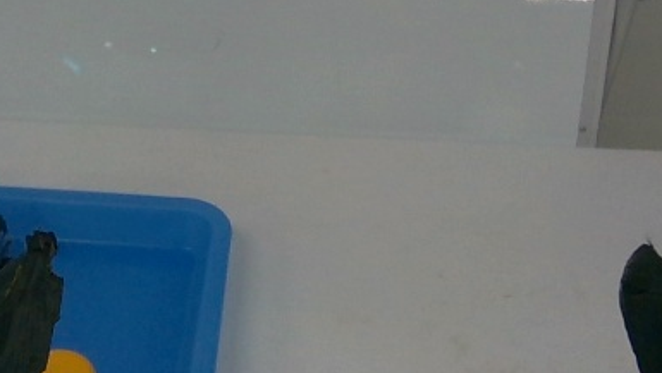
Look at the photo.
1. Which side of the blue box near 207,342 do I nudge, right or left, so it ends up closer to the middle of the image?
left
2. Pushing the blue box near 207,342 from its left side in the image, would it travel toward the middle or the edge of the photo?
the middle
